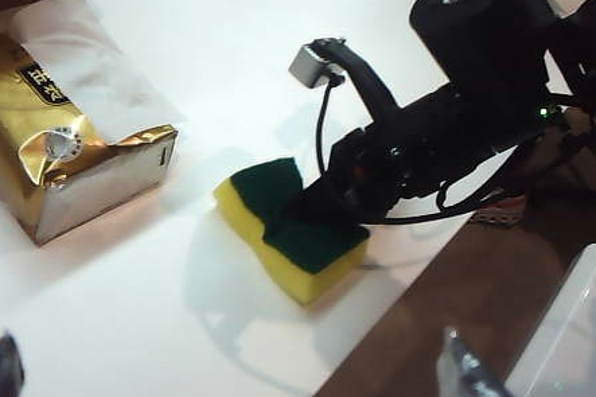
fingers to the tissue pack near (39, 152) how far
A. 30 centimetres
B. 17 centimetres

A

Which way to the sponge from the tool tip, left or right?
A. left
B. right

B

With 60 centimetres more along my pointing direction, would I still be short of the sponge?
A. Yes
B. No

B

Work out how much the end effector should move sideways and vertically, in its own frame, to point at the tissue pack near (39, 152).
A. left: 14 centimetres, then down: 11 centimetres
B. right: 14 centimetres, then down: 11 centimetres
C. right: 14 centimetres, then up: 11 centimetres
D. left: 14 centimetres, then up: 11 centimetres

A

